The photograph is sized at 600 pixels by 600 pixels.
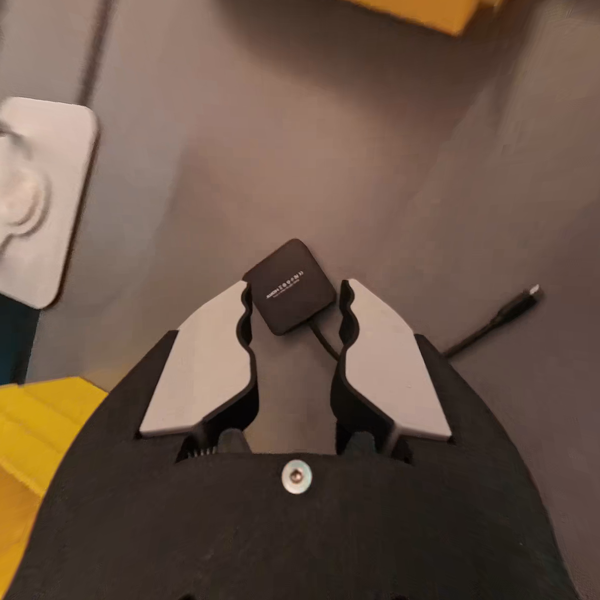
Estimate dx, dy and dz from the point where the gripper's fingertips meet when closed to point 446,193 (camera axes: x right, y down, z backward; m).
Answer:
(0.109, -0.069, -0.040)

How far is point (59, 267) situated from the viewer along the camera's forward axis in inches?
10.95

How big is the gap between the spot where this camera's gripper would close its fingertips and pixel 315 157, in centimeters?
13.0

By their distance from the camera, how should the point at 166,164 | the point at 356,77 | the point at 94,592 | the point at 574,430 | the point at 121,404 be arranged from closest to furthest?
the point at 94,592 → the point at 121,404 → the point at 574,430 → the point at 356,77 → the point at 166,164

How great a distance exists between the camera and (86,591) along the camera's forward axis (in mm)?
37

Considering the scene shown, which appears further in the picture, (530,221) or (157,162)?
(157,162)

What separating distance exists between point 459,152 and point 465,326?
0.413ft

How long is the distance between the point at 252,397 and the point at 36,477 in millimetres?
181

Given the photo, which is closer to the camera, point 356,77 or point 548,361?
point 548,361

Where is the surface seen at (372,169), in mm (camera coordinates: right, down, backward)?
(57, -102, -198)

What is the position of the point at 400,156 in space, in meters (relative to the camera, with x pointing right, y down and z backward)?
(0.077, -0.110, -0.193)

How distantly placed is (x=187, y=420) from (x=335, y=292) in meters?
0.148

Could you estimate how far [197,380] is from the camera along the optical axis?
7.3cm

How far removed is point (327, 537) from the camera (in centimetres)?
4.2

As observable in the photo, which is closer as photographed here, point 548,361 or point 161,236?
point 548,361

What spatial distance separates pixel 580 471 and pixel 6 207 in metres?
0.576

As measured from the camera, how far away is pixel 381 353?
83 millimetres

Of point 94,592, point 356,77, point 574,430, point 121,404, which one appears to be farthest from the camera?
point 356,77

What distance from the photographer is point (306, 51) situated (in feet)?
0.700

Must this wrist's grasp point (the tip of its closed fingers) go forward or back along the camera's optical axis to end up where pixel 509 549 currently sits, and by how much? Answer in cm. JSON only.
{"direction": "back", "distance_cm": 10.2}

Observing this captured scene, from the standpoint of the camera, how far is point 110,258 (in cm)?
26.6

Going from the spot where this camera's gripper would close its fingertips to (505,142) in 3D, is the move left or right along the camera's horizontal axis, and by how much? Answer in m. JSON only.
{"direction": "right", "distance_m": 0.144}

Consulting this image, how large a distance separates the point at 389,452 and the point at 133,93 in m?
0.375

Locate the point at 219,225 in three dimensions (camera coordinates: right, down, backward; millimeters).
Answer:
(-74, -68, -232)

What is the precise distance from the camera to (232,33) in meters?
0.232

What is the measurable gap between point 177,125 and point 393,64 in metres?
0.198

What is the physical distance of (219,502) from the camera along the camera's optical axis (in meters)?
0.046
